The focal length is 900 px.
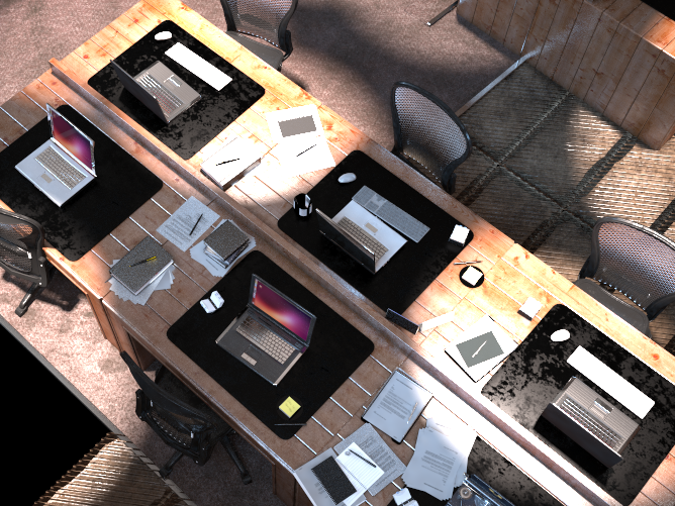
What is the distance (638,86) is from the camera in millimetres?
5897

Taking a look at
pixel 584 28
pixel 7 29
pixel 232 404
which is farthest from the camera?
pixel 7 29

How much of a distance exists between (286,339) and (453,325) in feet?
2.80

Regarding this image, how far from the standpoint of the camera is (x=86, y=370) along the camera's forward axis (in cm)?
514

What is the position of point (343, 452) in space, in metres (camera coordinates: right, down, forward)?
(0.03, 0.95, 4.23)

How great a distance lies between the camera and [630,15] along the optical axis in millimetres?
5710

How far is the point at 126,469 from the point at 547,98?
3.74 metres

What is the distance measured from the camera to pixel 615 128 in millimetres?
6221

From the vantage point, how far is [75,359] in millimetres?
5168

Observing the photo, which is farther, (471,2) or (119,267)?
(471,2)

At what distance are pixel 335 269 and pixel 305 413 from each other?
0.81 m

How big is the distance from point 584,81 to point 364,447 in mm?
3224

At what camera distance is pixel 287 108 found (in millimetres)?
5230

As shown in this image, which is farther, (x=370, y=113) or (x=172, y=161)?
(x=370, y=113)

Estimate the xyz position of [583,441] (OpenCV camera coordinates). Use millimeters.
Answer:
(1141, 880, 4226)

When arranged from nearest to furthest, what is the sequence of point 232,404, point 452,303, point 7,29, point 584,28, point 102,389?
point 232,404 < point 452,303 < point 102,389 < point 584,28 < point 7,29

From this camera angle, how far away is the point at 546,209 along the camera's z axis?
5872mm

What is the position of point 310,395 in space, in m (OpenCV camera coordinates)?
(-0.13, 0.70, 4.36)

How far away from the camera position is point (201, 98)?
17.1ft

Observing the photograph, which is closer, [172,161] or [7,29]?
[172,161]

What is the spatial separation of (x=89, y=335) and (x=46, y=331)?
0.26 metres

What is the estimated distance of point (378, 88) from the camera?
20.6 ft

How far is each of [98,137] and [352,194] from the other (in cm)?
148
